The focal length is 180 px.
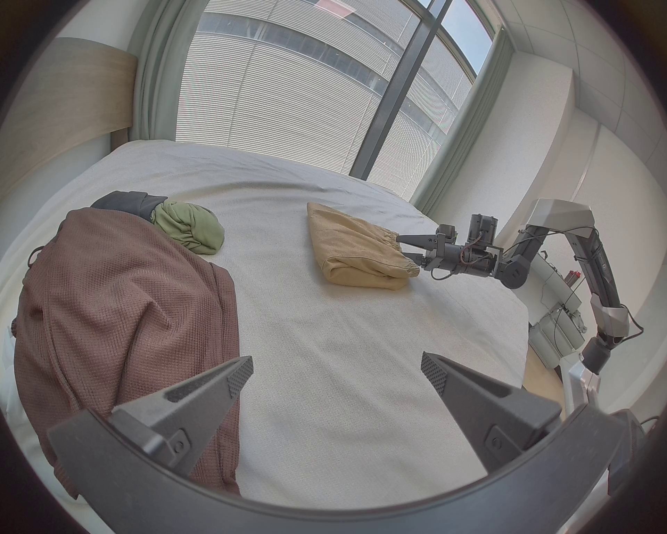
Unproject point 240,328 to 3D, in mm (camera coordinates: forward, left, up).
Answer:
(185, 106, -69)

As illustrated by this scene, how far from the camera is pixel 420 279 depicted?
42.9 cm

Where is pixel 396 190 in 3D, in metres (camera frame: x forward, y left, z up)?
(1.664, -0.626, 0.771)

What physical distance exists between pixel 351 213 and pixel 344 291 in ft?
1.172

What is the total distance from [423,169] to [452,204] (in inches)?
20.70

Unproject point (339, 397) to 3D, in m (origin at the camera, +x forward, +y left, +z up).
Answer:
(0.165, -0.007, -0.138)

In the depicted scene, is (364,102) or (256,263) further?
(364,102)

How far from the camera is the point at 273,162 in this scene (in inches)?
31.77

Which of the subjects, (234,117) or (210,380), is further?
(234,117)

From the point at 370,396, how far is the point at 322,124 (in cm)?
147.1

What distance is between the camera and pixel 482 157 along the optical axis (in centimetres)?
138.0

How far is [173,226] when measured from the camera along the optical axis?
20.7 centimetres

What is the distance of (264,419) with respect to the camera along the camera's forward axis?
12.5 centimetres

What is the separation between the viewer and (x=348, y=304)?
278 millimetres

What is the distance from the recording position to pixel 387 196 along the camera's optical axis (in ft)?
3.927

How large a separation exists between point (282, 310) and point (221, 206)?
28.0cm

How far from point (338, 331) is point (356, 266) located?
0.363ft

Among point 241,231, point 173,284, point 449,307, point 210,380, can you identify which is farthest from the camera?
point 449,307

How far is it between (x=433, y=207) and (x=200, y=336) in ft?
7.321

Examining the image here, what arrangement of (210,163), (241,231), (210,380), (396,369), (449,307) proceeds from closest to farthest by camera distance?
(210,380), (396,369), (241,231), (449,307), (210,163)

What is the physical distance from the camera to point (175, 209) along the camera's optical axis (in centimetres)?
21.2

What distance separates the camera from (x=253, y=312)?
0.677 ft

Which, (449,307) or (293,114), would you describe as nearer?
(449,307)
